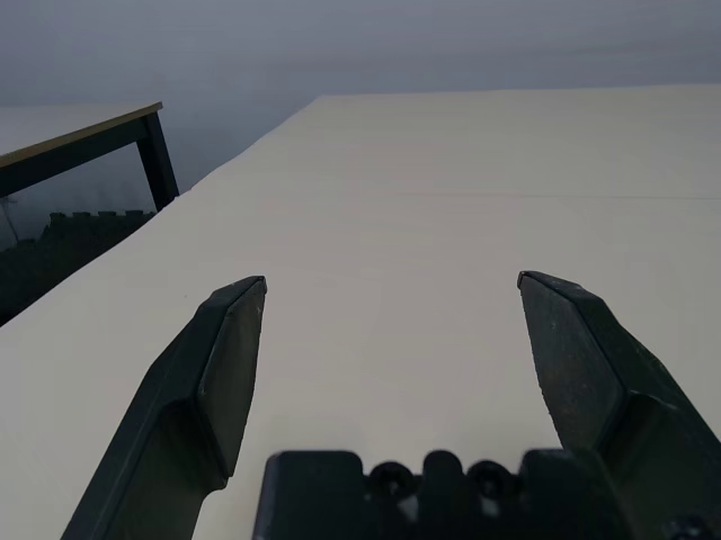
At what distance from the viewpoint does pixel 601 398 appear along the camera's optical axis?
3.18 inches

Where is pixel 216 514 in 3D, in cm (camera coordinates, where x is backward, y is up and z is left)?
(-15.6, -8.6, 5.1)

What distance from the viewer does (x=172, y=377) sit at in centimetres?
7.9

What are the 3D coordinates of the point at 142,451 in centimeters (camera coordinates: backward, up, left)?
(-6.6, -2.7, 3.3)

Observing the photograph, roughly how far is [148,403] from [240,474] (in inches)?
4.42

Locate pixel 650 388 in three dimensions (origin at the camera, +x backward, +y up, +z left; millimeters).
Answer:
(-74, -19, -48)

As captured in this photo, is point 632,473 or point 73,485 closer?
point 632,473

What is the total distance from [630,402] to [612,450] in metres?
0.012

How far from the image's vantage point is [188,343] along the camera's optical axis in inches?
3.44

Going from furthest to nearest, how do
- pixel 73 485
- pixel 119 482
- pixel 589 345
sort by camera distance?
pixel 73 485
pixel 589 345
pixel 119 482

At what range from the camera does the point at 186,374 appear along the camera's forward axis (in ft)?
0.262

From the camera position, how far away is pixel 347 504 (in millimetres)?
55

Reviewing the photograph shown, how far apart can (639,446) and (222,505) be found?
0.139m

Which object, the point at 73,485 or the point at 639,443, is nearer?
the point at 639,443

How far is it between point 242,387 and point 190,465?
2.2 centimetres

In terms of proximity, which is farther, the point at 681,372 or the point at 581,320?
the point at 681,372

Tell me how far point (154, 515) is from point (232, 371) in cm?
3.1

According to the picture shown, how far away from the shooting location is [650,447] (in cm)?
7.3

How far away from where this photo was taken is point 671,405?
0.071 meters

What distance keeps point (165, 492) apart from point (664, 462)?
0.263ft

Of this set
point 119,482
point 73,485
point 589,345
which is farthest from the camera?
point 73,485

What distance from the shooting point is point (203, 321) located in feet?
0.308

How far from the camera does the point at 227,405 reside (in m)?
0.089
